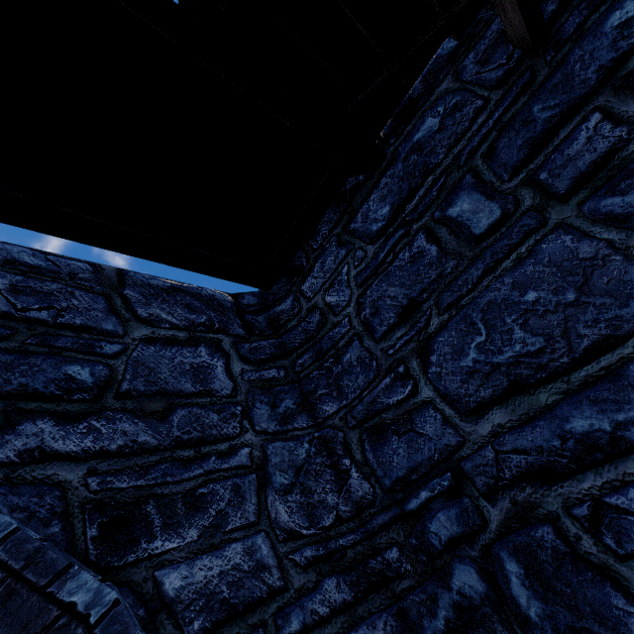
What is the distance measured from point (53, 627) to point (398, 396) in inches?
77.6

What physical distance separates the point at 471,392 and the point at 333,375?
114 centimetres

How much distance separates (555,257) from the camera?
1.72m

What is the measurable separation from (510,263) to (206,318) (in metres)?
2.44

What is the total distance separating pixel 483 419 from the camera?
1.85m

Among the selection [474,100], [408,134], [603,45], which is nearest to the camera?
[603,45]

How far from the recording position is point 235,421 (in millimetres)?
2318

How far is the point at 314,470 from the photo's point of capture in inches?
92.9

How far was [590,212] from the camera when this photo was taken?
1.64 metres

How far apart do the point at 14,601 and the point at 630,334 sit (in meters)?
2.70

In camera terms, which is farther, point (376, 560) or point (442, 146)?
point (442, 146)

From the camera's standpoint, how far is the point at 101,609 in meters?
1.22

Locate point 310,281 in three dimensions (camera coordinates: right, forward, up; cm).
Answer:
(-6, 316, 35)

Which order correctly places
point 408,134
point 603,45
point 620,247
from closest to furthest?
1. point 620,247
2. point 603,45
3. point 408,134

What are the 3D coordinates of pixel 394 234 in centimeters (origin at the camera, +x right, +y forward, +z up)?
(62, 251, 65)

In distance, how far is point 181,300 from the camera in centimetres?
292

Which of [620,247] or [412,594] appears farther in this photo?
[412,594]

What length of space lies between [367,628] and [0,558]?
5.96 ft

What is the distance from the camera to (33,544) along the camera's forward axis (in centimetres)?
124

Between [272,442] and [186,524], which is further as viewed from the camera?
[272,442]

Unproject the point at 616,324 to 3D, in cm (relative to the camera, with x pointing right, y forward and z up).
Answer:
(142, 150, -4)

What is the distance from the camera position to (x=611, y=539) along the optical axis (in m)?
1.41

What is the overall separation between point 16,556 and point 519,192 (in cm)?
295
